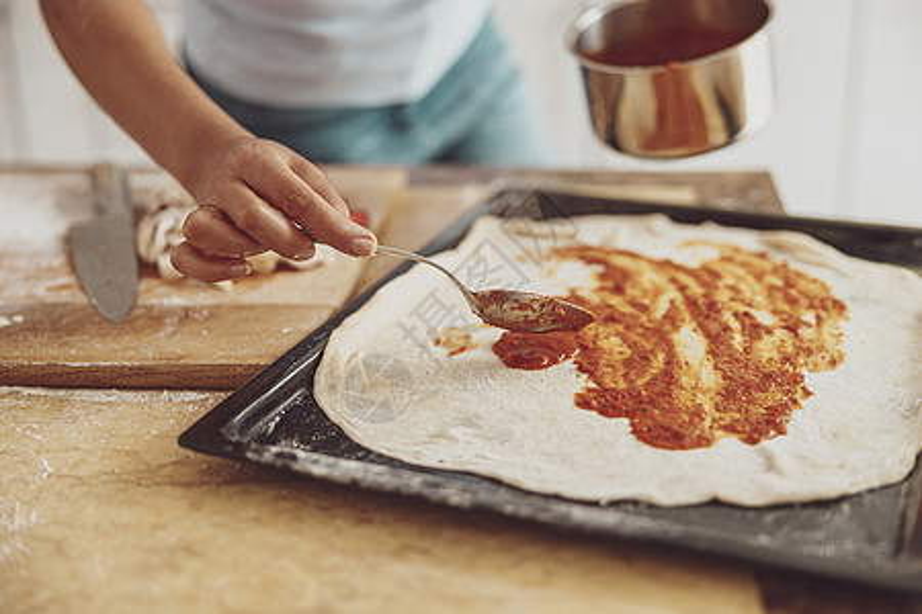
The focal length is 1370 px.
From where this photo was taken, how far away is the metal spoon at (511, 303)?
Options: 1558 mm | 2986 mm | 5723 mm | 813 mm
813 mm
